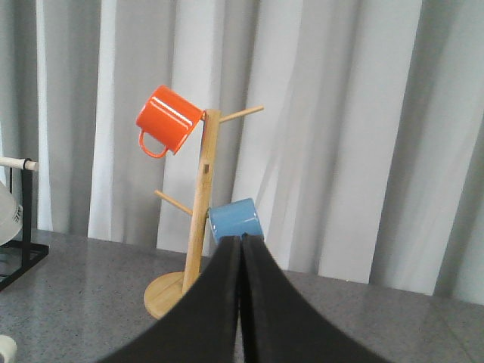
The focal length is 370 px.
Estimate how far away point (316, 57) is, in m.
0.617
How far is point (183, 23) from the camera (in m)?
0.632
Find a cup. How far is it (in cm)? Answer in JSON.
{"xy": [169, 117], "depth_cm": 49.3}
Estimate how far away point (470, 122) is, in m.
0.604
